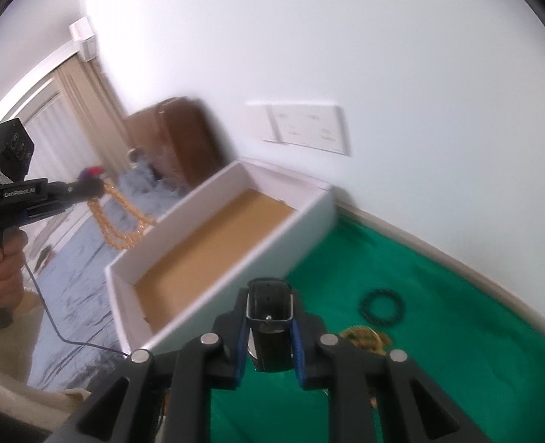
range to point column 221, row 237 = 56.0 cm.
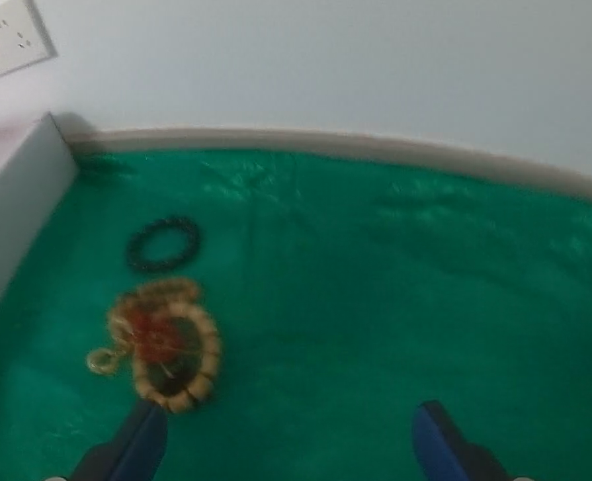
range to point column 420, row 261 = 33.7 cm.
